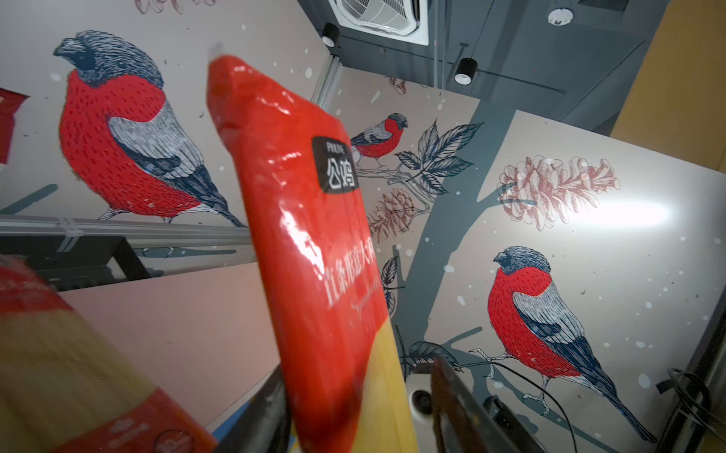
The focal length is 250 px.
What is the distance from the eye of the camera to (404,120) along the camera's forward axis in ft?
2.241

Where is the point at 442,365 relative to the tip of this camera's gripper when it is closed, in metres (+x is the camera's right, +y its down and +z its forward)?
(0.028, -0.005, -0.008)

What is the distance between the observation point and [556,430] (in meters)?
0.574

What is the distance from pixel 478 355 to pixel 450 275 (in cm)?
19.0

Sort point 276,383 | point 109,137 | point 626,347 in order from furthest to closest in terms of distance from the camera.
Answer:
point 626,347 > point 109,137 > point 276,383

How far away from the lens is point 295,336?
6.9cm

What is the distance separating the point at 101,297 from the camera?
0.841 ft

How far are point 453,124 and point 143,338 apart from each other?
2.239 ft

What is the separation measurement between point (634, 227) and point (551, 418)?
437mm

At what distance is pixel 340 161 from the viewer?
92 millimetres

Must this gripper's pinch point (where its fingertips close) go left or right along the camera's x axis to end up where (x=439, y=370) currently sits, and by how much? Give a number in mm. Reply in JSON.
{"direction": "right", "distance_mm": 27}

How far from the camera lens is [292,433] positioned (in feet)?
0.261

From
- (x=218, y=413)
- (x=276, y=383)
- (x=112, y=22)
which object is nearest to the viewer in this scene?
(x=276, y=383)

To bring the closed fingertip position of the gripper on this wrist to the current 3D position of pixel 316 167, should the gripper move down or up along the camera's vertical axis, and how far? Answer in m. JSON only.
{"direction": "up", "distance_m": 0.067}

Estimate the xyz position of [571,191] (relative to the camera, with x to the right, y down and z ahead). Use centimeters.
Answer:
(47.4, -6.2, 57.6)

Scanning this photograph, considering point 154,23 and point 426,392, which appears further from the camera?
point 154,23

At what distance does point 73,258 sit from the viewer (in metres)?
0.346

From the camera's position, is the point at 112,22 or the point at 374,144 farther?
the point at 374,144

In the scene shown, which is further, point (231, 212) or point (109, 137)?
point (231, 212)

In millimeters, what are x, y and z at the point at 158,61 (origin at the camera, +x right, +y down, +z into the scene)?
(-318, -233, 398)

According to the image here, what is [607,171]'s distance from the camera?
559 mm

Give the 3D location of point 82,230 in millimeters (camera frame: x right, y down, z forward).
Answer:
(-369, 12, 337)

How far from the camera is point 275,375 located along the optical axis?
3.24 inches

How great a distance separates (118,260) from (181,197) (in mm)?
159

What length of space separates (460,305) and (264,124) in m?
0.662

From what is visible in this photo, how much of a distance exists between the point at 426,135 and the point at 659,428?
2.524 feet

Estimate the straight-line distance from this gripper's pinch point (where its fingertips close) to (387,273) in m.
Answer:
0.597
